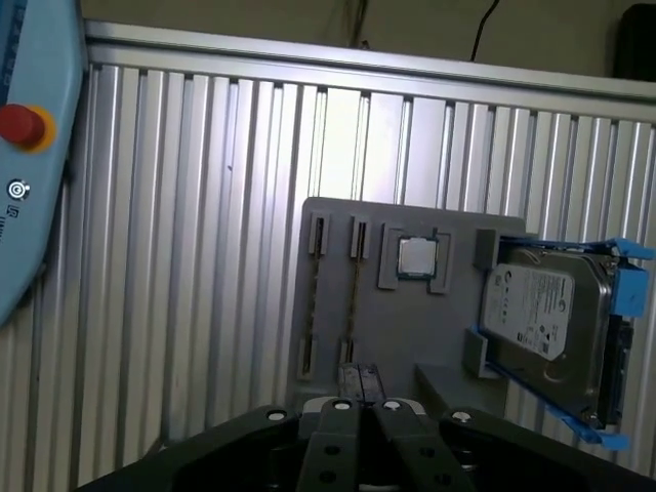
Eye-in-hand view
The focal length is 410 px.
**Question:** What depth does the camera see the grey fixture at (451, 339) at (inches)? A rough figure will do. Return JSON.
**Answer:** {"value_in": 15}

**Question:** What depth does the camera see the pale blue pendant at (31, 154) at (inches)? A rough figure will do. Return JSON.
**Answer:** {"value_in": 13}

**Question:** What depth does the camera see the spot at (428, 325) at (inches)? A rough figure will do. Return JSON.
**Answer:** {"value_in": 15}

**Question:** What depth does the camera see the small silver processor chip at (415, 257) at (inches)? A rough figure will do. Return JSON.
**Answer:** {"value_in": 14}

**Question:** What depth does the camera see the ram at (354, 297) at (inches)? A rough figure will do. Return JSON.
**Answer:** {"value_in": 14}

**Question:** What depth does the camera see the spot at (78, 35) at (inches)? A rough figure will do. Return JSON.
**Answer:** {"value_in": 13}

